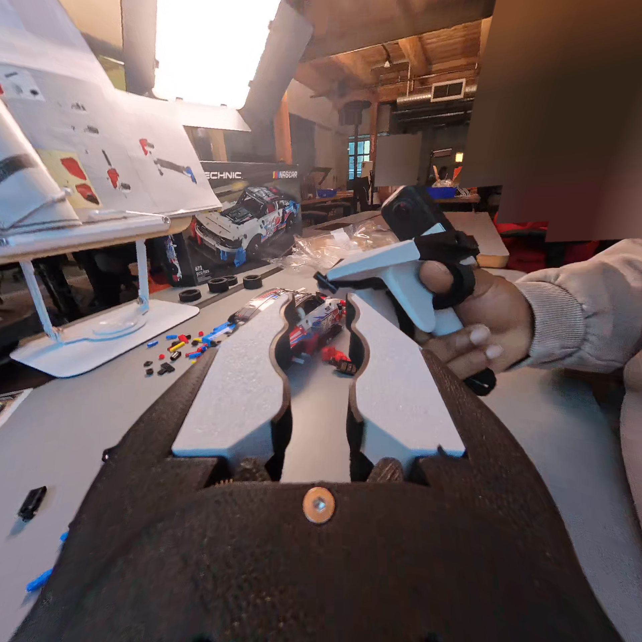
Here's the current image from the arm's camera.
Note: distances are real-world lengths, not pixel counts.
- Kindly provide the distance between point [280, 232] and point [19, 504].
- approx. 726mm
- Kindly provide the distance between point [55, 256] and point [206, 295].
- approx. 1578mm
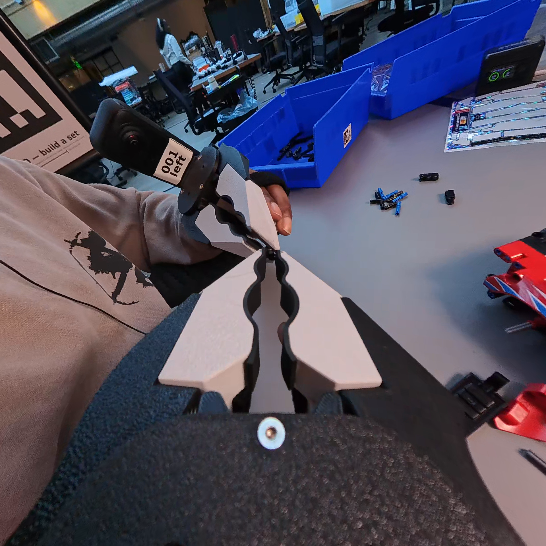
- Kindly provide the distance between point [109, 197] and point [428, 7].
- approx. 4069mm
- Kindly provide the distance between point [266, 218] and point [324, 207].
- approx. 233mm
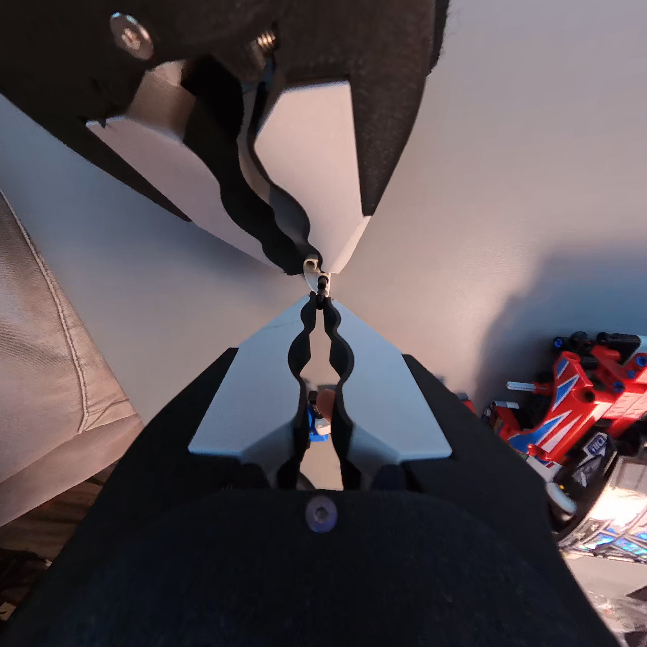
- Kindly provide the distance between point [1, 468] and point [621, 621].
- approx. 714mm
- Kindly provide the distance between point [210, 351] and point [52, 301].
- approx. 107mm
